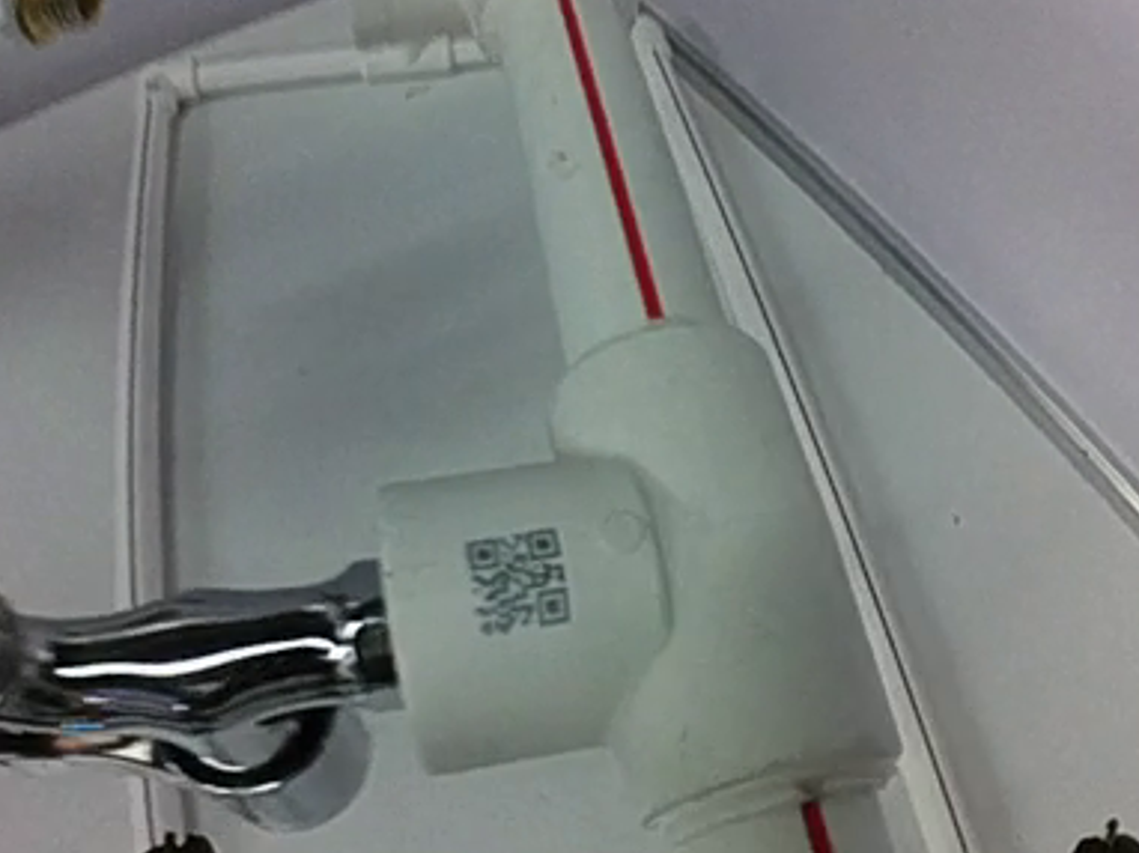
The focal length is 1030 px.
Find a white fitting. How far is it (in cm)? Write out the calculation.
Position in the image: (523, 577)
Edge pixels: (505, 473), (552, 752)
Apparent size = sqrt((552 - 505)^2 + (752 - 473)^2) = 283 px
Actual size: about 3.4 cm
Distance from the camera = focal length * actual size / apparent size = 1030 * 3.4 / 283 = 12.4 cm
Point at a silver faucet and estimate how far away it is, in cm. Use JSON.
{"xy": [225, 693], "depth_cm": 11.8}
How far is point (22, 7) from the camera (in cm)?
17.7
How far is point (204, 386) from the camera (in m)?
0.58
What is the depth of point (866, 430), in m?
0.62
